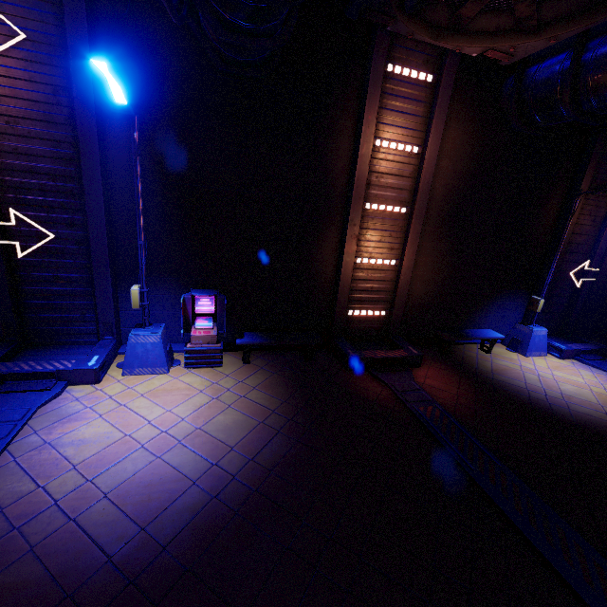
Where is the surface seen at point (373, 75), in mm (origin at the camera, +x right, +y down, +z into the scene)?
(1779, -5822, 7746)

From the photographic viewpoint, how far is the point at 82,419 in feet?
19.4

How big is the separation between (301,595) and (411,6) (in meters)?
9.99

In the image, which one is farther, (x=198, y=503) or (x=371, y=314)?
(x=371, y=314)

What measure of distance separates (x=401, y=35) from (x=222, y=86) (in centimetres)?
477

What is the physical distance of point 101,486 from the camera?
466cm

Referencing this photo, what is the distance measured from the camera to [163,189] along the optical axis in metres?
7.70

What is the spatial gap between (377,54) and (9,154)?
28.9 ft

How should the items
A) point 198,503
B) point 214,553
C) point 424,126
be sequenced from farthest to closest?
point 424,126, point 198,503, point 214,553

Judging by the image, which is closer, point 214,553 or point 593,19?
point 214,553

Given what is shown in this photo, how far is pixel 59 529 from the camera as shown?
4.02m

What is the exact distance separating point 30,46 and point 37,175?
246 centimetres

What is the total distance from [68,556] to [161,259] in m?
6.28

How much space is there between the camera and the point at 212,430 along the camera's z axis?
6.02 metres

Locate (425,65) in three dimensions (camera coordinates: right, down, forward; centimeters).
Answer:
(330, -644, 823)

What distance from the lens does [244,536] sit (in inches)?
165

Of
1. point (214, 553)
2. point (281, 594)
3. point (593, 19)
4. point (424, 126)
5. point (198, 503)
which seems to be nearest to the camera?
point (281, 594)

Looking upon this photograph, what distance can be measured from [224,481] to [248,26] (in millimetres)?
7883

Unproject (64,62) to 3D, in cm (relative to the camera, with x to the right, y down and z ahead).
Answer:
(-499, -503, 633)

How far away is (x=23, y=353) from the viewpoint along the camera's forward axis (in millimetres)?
7527

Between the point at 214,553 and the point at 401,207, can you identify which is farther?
the point at 401,207

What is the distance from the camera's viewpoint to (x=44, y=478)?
468cm

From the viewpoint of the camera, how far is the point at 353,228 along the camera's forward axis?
29.3ft
